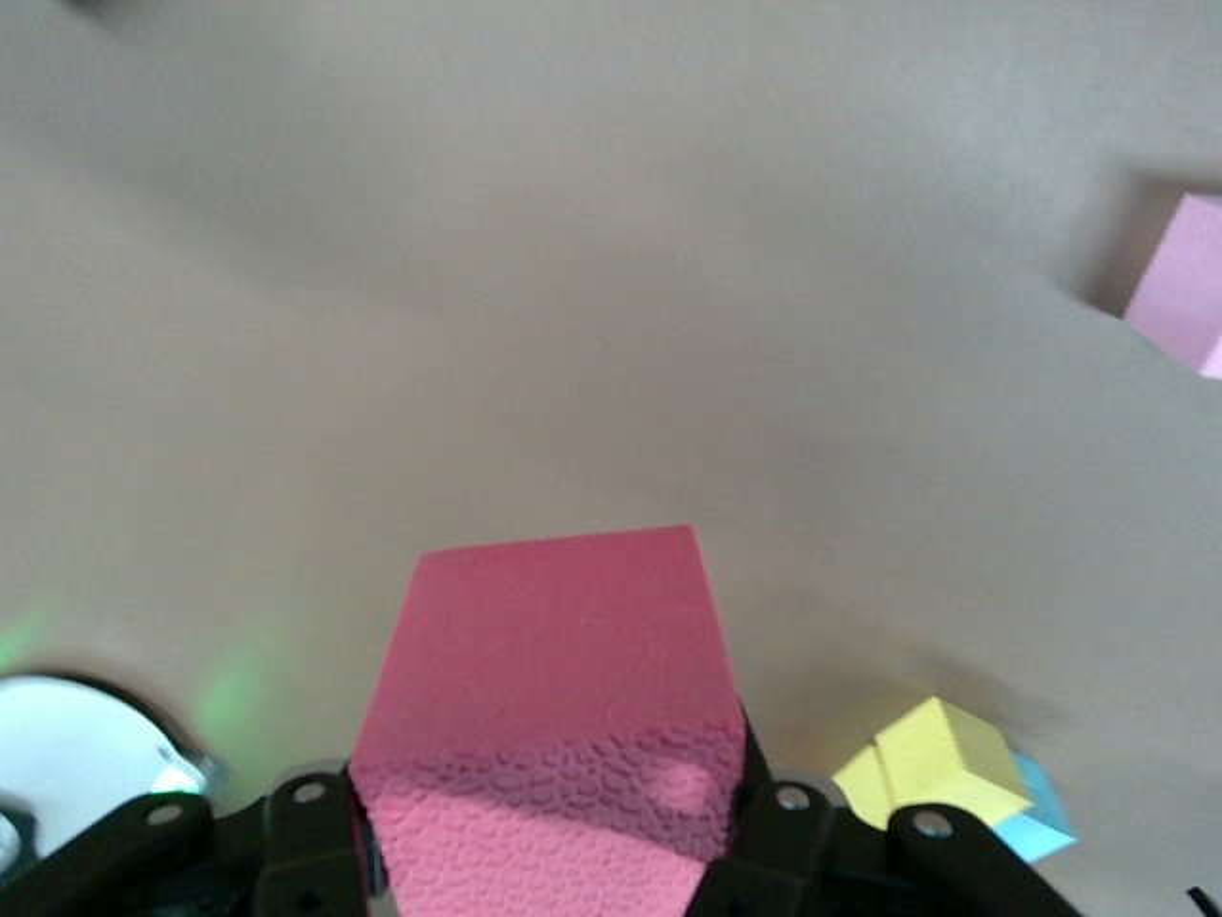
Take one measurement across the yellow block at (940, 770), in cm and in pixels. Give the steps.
Actual span ≈ 9.0 cm
Endpoints: (890, 793), (1005, 742)
Apparent span = √((1005 - 890)² + (793 - 742)²) = 126 px
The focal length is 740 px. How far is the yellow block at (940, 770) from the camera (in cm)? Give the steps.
Distance from the camera = focal length × actual span / apparent span = 740 × 9.0 / 126 = 52.9 cm
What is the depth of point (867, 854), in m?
0.107
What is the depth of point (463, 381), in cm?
39.1
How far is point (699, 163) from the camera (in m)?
0.324
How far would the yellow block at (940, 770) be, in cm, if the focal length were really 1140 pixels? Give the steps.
Distance from the camera = focal length × actual span / apparent span = 1140 × 9.0 / 126 = 81.4 cm
